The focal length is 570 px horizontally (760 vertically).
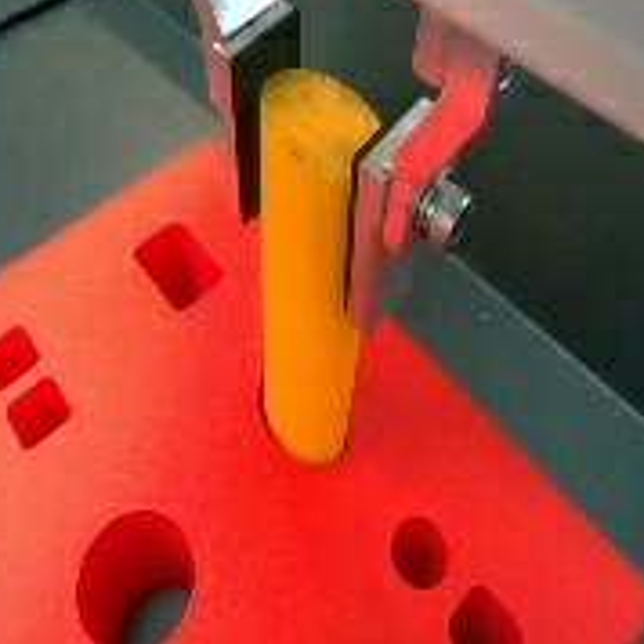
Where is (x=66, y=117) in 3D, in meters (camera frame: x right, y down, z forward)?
(-0.167, -0.100, 0.362)

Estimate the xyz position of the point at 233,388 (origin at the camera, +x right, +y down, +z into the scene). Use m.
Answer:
(-0.032, 0.018, 0.204)

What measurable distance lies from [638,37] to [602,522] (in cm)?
21.5

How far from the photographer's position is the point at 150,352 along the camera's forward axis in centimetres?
21.0

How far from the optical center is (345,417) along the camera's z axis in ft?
0.59

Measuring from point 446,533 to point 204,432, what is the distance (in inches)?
3.34

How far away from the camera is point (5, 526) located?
6.76 inches

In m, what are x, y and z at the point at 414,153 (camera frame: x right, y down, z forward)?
(0.017, -0.024, 0.109)

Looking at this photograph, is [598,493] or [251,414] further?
[598,493]

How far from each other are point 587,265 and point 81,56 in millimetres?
346

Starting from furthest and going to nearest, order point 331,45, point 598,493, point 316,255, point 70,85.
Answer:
point 70,85 → point 331,45 → point 598,493 → point 316,255

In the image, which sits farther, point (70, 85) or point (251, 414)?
point (70, 85)

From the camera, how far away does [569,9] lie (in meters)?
0.07

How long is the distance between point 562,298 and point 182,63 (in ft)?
0.91

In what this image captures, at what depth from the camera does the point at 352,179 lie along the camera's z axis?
0.12m

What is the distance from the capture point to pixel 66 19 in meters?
0.42

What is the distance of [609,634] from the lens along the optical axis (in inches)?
6.61

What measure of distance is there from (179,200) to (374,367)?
0.11 m

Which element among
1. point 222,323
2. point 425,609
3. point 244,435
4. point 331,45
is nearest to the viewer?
point 425,609

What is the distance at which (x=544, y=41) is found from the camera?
0.231 feet

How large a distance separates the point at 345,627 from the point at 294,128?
4.22 inches

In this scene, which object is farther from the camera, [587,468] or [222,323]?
[587,468]

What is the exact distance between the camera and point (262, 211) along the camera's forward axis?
14.3cm
